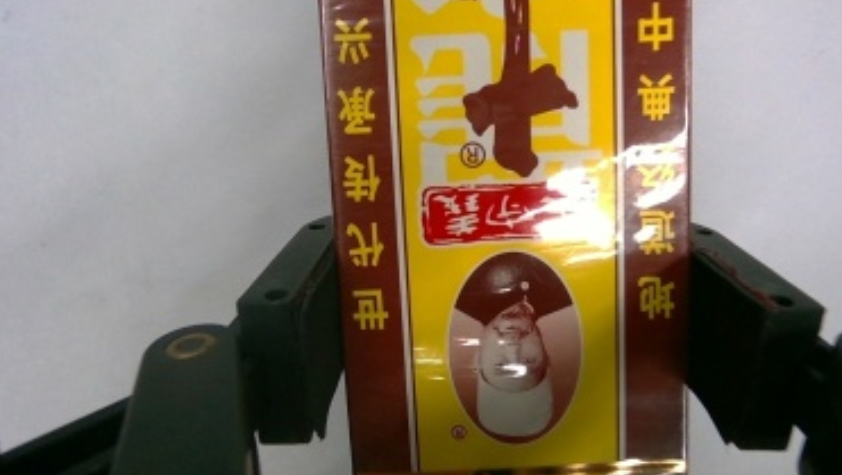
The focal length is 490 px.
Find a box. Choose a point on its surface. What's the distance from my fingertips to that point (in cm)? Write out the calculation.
Where the fingertips would meet: at (498, 253), depth ≈ 11.4 cm
Box: at (507, 53), depth ≈ 7.2 cm
Forward = object depth - fingertip depth = 7.2 - 11.4 = -4.2 cm
Right of the fingertips ≈ -0.2 cm
Down from the fingertips ≈ -3.2 cm
Straight-line distance = √(forward² + right² + down²) = √((-4.2)² + (-0.2)² + (-3.2)²) = 5.3 cm
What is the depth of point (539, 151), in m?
0.073
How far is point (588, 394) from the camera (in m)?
0.077
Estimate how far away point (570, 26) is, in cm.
7.1
